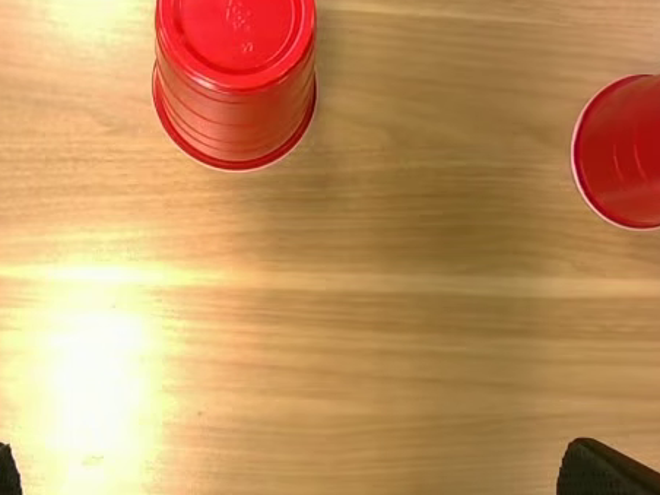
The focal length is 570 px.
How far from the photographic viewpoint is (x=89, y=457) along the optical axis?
32.3cm

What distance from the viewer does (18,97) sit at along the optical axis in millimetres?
314

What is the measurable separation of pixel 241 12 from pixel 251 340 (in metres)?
0.19

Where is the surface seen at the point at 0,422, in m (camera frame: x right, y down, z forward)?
(-0.194, 0.103, 0.314)

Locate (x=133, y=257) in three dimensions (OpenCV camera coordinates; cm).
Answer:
(-11.5, 0.6, 32.6)

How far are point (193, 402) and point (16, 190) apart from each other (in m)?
0.16

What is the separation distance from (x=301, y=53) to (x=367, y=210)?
0.14 meters

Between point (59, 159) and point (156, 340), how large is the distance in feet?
0.39

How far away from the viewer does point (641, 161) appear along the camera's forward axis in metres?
0.33

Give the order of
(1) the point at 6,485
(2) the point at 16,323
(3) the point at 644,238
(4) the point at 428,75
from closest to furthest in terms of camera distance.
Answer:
(1) the point at 6,485, (2) the point at 16,323, (4) the point at 428,75, (3) the point at 644,238

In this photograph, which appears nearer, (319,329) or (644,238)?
(319,329)

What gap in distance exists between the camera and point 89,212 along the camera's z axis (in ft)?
1.06

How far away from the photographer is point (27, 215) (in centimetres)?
31.6

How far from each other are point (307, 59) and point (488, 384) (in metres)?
0.23

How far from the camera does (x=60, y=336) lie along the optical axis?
320 mm

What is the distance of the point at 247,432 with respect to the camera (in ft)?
1.11

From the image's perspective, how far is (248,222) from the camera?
33.8cm

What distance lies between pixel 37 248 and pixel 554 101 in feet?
1.06

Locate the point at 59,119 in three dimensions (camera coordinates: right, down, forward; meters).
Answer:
(-0.155, -0.074, 0.318)

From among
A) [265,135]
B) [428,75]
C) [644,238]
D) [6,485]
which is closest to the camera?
[6,485]

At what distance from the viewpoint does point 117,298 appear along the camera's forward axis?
32.5cm

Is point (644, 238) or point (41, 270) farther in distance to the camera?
point (644, 238)

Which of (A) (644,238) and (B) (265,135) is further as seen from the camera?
(A) (644,238)
